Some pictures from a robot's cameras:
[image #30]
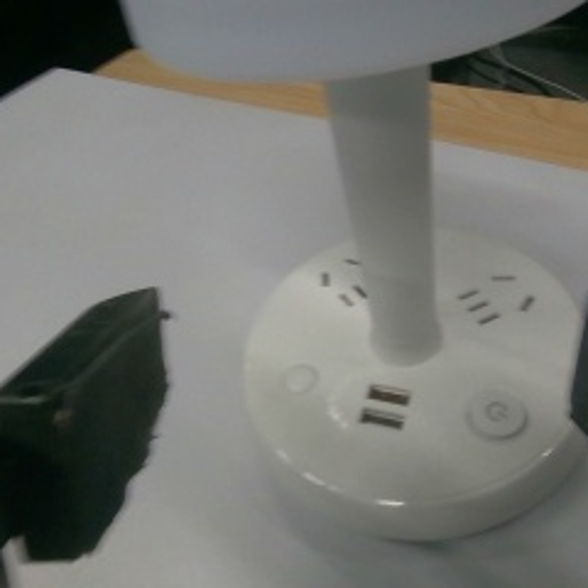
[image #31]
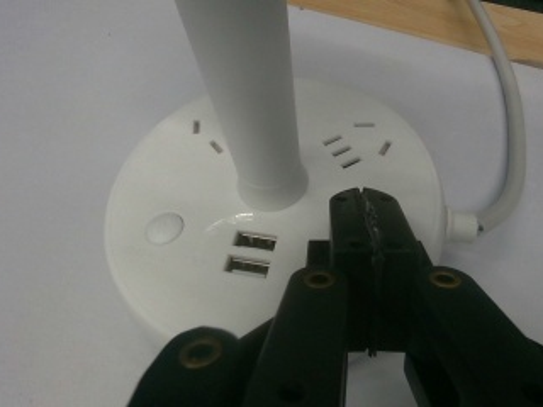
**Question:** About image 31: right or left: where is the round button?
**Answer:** left

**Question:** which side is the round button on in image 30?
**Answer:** right

